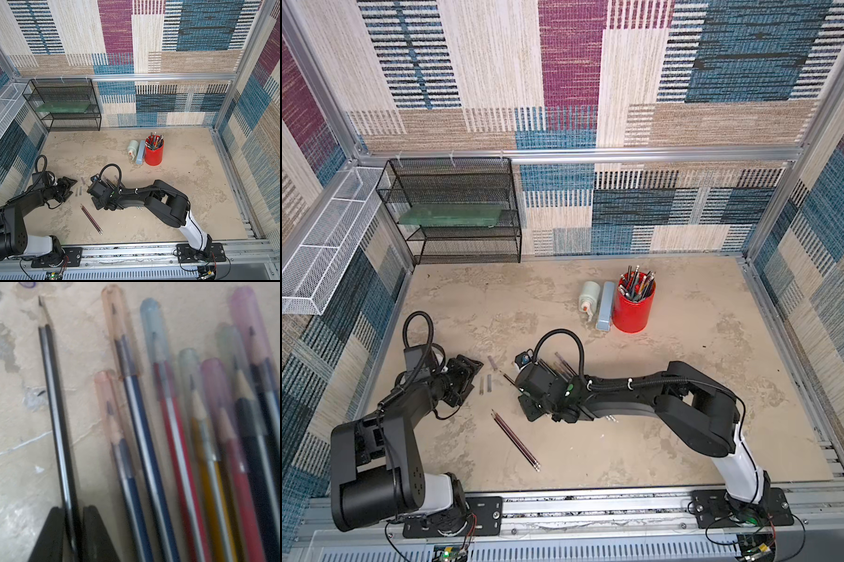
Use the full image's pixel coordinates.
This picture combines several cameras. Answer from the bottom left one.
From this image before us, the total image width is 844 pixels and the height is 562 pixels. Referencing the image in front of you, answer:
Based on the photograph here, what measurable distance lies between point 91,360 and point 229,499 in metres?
0.085

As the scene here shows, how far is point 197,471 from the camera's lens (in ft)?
0.355

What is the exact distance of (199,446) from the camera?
0.349ft

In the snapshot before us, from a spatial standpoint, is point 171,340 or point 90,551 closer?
point 90,551

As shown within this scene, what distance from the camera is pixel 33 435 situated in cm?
9.9

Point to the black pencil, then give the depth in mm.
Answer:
[52, 372], 101 mm

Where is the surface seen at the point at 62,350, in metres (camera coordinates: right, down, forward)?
(-0.041, -0.036, 0.106)

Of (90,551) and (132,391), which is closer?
(90,551)

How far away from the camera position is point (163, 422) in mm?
111

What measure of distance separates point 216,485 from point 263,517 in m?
0.020

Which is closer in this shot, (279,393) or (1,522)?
(1,522)

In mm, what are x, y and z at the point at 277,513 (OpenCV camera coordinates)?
(50, 33, 107)

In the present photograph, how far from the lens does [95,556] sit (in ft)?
0.227

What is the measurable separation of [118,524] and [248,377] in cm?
8.6

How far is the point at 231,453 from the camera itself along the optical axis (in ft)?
0.350

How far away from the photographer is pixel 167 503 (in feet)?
0.351

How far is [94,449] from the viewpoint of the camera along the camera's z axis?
0.340 feet

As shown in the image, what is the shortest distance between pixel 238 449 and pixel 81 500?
72mm
